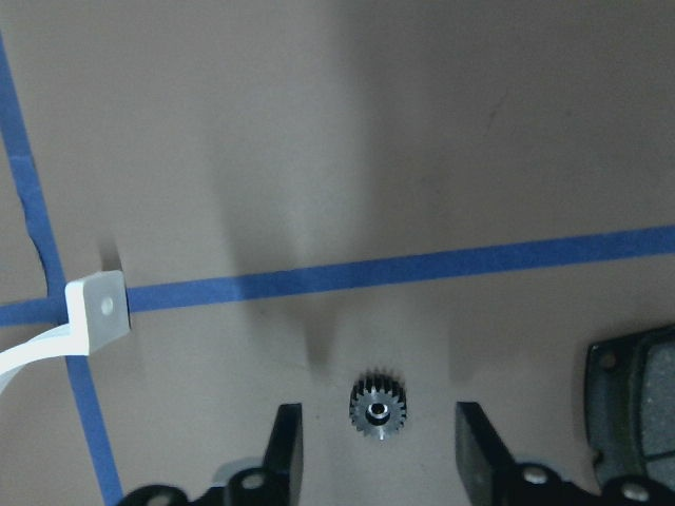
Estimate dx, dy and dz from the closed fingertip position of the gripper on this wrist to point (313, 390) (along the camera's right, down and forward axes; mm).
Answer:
(-23, -4, 32)

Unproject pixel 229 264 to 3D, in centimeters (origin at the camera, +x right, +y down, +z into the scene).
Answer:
(-4.2, 0.3, 18.3)

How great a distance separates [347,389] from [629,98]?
14.2cm

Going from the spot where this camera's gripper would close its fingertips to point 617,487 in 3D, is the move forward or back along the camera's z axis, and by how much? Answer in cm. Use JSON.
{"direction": "back", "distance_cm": 5.6}

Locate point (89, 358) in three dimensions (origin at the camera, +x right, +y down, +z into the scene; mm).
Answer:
(-101, 42, 197)

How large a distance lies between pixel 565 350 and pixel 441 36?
120 millimetres

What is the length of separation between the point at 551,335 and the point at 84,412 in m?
0.188

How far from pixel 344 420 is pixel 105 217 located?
12.0 centimetres

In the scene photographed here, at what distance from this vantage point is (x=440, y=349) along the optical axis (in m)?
0.185

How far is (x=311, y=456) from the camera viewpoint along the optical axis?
199 millimetres

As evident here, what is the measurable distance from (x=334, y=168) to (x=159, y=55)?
0.072 meters

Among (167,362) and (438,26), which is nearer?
(438,26)

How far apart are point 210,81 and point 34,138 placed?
70mm

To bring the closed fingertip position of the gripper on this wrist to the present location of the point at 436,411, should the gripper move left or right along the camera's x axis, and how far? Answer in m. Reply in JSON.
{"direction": "right", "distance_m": 0.025}

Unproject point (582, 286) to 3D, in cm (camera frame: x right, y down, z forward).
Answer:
(8.7, 1.1, 17.5)

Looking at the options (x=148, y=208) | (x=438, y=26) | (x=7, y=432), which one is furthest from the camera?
(x=7, y=432)

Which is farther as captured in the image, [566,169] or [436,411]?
[436,411]

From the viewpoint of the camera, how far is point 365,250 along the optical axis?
178 mm

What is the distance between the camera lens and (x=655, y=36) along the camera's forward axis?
0.510 ft

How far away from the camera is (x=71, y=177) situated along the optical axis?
0.591 ft

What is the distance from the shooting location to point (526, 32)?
0.158m

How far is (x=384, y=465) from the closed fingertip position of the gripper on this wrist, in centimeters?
4.7

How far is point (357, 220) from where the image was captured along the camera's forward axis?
0.578 feet

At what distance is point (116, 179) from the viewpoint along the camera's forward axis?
0.588 feet

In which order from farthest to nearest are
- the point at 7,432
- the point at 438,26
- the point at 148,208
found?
the point at 7,432 > the point at 148,208 > the point at 438,26

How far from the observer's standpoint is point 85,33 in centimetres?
16.9

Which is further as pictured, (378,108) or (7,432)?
(7,432)
